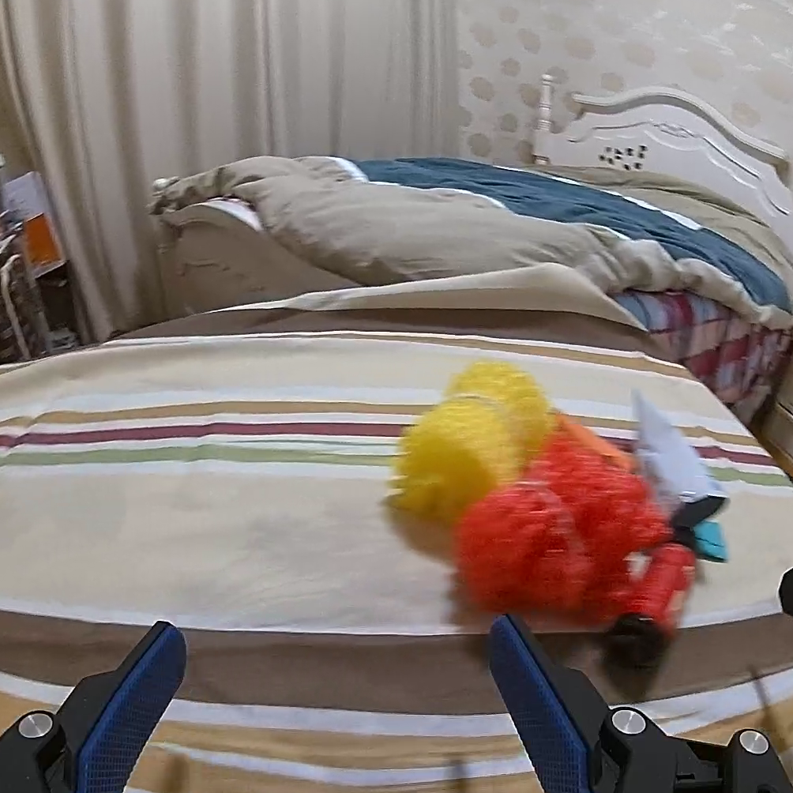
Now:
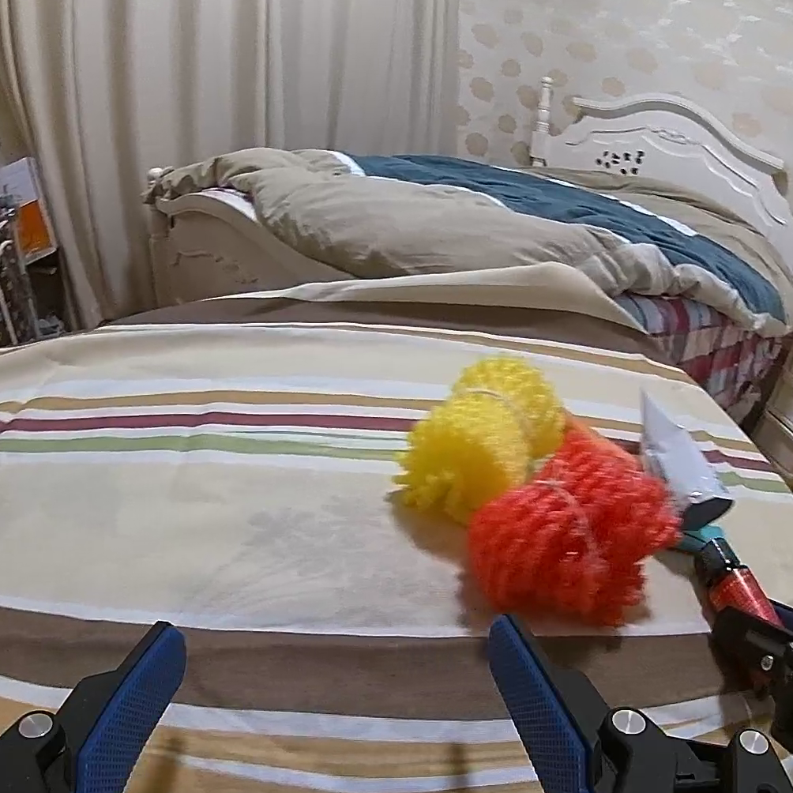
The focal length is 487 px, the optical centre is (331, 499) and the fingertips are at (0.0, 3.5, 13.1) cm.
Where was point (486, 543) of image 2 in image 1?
[471, 543]
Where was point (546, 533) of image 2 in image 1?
[528, 532]
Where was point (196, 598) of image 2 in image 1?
[197, 600]
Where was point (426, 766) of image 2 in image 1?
[414, 758]
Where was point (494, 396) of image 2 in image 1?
[483, 400]
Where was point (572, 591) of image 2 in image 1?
[555, 588]
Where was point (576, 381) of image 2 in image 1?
[571, 381]
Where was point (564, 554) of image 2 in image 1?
[546, 552]
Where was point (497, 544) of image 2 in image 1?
[481, 544]
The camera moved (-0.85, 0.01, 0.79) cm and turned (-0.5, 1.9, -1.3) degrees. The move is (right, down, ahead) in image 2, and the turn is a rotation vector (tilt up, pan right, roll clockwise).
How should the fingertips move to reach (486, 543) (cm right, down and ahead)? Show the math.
Same point in image 1: (471, 543)
Lens distortion: small
Corrected for the turn = (471, 543) rotated by (0.5, -1.9, 1.3) degrees = (453, 541)
Shift in x = 453 − 486 = -33 px
Pixels from centre = 453 − 331 = 122 px
Depth = (focal length × move right − pixels from centre × move ahead) ÷ shift = (487 × (-0.85) − 122 × 0.79) ÷ (-33) = (-413.95 − 96.38) ÷ (-33) = -510.33 ÷ (-33) = 15.5 cm
Right of the camera ≈ 5.1 cm
Down from the camera ≈ 1.5 cm
Offset = (right, down, depth) − fingertips = (5.1, 1.5, 15.5) − (0.0, 3.5, 13.1) = (5.1, -2.0, 2.4) cm
Would closing now pinch that exact spot? no
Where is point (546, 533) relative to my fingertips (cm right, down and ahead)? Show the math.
Same point in image 1: (528, 532)
Lens distortion: too large to triangulate
Depth ≈ 13.3 cm
Right of the camera ≈ 6.3 cm
Down from the camera ≈ 1.0 cm
Offset = (right, down, depth) − fingertips = (6.3, 1.0, 13.3) − (0.0, 3.5, 13.1) = (6.3, -2.5, 0.2) cm
Would closing now pinch that exact spot? no
